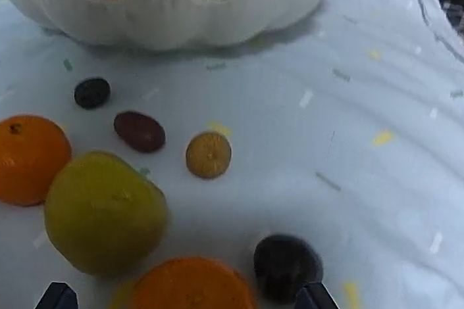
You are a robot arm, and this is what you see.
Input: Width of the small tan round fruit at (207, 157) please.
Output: Approx. 0.9 in.
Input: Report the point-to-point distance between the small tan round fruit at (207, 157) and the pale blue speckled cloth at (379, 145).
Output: Approx. 4.2 in.
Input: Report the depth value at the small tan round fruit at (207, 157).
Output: Approx. 7.5 in.
